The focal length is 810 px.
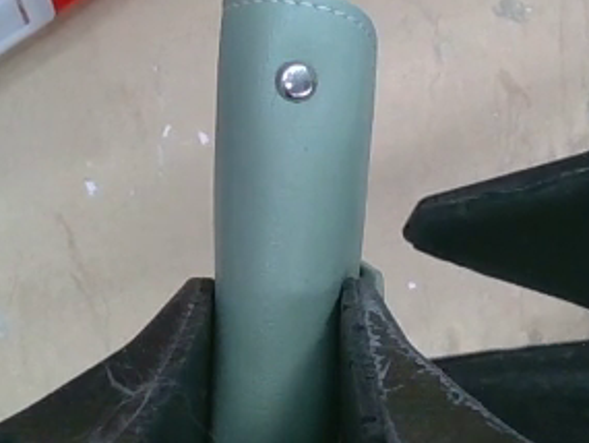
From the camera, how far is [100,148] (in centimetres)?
44.3

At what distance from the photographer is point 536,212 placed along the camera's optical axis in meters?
0.165

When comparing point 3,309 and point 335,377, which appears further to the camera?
point 3,309

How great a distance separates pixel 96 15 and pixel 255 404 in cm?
36.6

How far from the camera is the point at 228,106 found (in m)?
0.132

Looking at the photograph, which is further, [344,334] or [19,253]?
[19,253]

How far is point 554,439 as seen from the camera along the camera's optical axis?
0.130 metres

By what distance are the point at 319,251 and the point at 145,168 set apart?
335mm

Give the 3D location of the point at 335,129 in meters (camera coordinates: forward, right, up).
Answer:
(0.131, 0.007, 0.015)

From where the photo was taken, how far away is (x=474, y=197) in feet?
0.551

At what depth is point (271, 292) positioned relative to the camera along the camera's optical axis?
0.423ft

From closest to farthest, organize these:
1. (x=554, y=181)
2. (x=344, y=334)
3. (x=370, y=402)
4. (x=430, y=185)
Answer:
(x=370, y=402), (x=344, y=334), (x=554, y=181), (x=430, y=185)

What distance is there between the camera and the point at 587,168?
6.25 inches

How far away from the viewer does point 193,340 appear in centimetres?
11.4

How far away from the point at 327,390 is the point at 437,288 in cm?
40.6

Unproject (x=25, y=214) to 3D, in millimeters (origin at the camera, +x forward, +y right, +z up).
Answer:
(422, -138, 4)

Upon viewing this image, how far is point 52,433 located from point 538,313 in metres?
0.525
